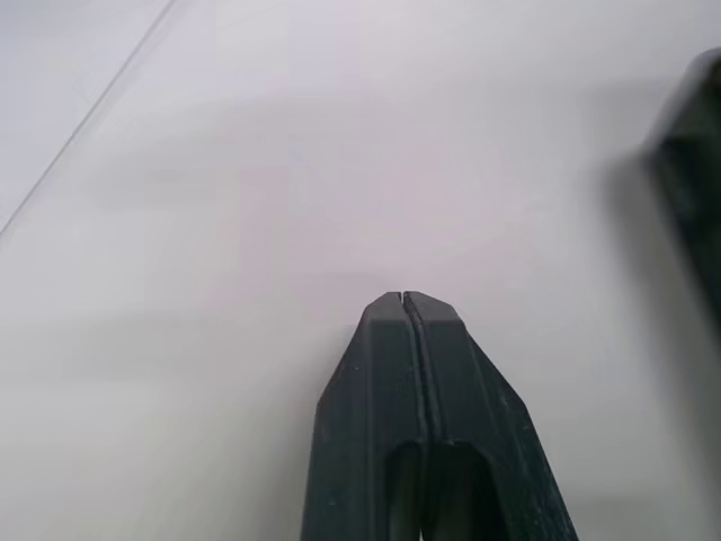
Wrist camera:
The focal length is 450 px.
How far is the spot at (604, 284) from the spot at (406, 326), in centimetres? 6
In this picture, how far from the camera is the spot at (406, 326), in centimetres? 7
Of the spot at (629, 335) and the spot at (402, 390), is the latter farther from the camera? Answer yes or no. no
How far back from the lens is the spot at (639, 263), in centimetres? 11
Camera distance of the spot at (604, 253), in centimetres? 11
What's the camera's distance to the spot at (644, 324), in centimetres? 10
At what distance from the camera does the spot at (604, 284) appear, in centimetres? 10
